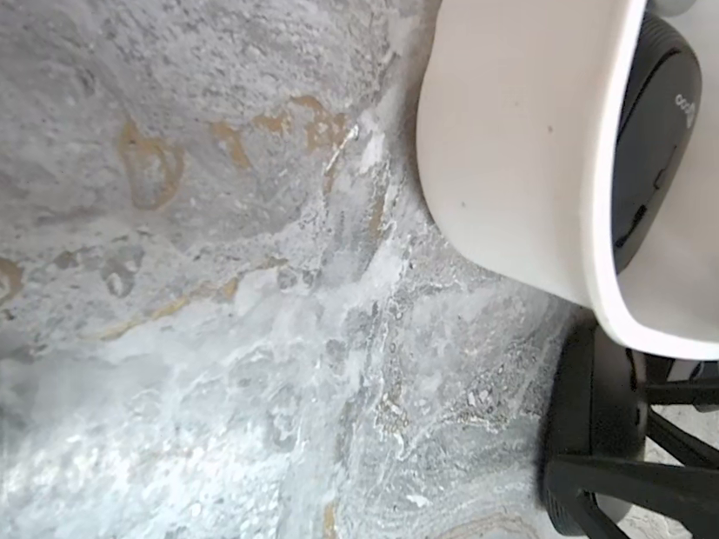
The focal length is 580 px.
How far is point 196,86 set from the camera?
4.85 inches

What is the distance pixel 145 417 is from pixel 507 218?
9.0cm

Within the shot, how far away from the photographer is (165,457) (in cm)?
13.5

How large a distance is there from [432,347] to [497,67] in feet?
0.293

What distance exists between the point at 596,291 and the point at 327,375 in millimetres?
75

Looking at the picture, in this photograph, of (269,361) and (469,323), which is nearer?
(269,361)

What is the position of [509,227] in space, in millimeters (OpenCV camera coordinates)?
(36, -9, 136)

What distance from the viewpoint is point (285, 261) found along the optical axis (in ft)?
0.479

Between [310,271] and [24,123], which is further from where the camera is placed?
[310,271]

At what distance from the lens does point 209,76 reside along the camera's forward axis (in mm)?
125

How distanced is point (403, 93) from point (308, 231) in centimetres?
4.6

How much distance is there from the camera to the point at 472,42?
139 mm

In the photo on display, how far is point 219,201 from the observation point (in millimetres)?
131

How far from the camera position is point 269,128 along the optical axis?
136 millimetres

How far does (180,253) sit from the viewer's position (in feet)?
0.420

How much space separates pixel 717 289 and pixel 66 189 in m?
0.211

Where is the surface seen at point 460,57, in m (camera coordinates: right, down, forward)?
(0.025, -0.049, 0.142)

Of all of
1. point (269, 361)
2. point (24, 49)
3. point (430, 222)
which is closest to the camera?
point (24, 49)

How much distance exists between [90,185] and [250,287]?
41 mm

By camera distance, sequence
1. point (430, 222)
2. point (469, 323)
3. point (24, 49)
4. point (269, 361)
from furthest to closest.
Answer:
1. point (469, 323)
2. point (430, 222)
3. point (269, 361)
4. point (24, 49)

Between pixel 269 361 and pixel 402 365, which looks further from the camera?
pixel 402 365

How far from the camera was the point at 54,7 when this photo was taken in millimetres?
105

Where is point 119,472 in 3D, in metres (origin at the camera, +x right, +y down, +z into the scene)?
(-0.050, 0.040, 0.129)
